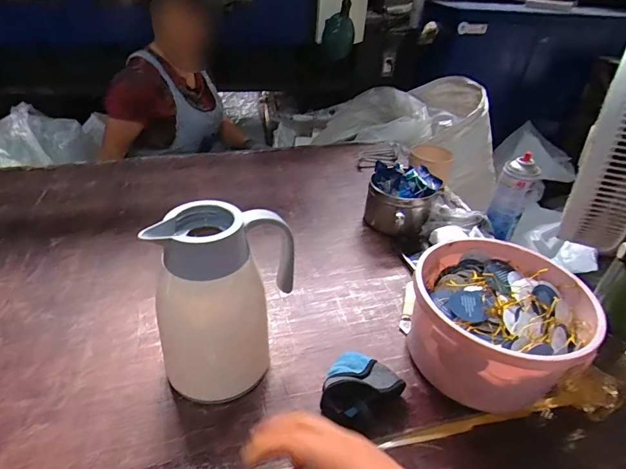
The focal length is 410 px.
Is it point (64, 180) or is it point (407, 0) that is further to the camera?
point (407, 0)

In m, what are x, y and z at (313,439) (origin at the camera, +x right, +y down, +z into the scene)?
(0.000, 0.154, 0.308)

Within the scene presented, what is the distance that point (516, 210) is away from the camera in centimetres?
81.2

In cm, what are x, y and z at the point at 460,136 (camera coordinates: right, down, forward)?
(47.1, -31.1, 131.2)

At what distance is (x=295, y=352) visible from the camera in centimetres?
59.8

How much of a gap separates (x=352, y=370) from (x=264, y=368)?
0.118 meters

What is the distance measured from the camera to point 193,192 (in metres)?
0.920

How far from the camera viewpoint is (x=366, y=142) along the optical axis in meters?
1.297

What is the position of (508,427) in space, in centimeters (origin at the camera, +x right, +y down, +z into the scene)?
(24.3, 24.0, 51.1)

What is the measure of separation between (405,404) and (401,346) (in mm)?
100

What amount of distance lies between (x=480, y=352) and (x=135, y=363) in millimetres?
446

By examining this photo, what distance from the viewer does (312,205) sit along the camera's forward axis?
901 mm

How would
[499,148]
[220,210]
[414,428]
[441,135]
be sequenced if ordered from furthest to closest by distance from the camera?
[499,148], [441,135], [414,428], [220,210]

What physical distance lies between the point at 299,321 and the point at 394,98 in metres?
1.162

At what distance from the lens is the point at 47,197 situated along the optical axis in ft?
2.913

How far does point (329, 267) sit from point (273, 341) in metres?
0.207

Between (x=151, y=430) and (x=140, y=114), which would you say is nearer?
(x=151, y=430)

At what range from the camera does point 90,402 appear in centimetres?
51.9

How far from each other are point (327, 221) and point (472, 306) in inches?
15.33

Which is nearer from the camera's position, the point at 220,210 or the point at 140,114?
the point at 220,210

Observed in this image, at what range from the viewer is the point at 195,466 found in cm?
46.0

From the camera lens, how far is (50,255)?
2.439 feet

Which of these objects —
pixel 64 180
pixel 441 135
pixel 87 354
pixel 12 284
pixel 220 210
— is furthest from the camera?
pixel 441 135
